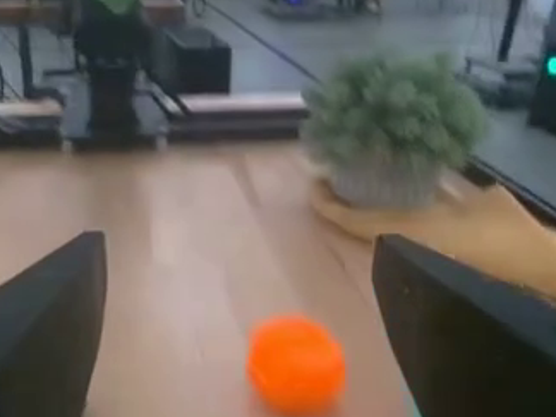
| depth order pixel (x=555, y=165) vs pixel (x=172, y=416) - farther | pixel (x=555, y=165) |
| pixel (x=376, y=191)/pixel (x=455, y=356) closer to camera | pixel (x=455, y=356) |
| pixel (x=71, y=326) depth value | 0.084m |
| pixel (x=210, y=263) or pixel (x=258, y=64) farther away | pixel (x=258, y=64) |
